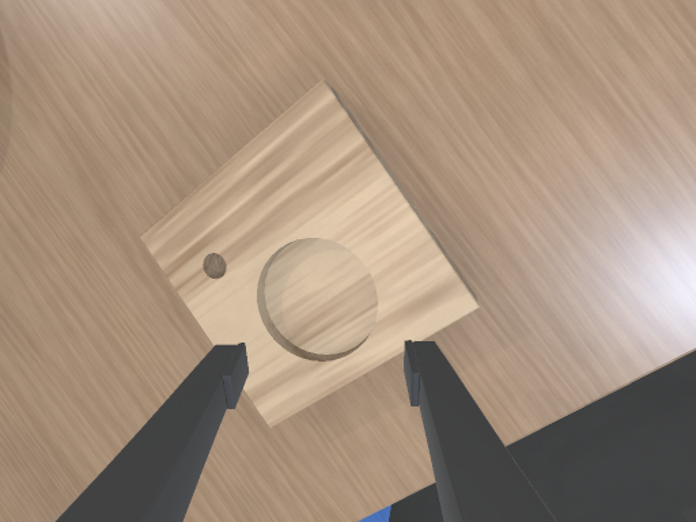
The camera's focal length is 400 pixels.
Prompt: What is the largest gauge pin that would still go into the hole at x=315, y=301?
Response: 5 cm

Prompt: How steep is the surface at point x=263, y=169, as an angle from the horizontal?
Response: 0 deg

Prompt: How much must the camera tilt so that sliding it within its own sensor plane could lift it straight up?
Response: 74 deg

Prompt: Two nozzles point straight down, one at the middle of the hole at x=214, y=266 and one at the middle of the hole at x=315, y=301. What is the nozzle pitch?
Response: 4 cm

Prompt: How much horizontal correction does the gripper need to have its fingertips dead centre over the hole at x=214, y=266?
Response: 6 cm

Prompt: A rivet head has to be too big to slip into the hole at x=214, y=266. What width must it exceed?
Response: 1 cm

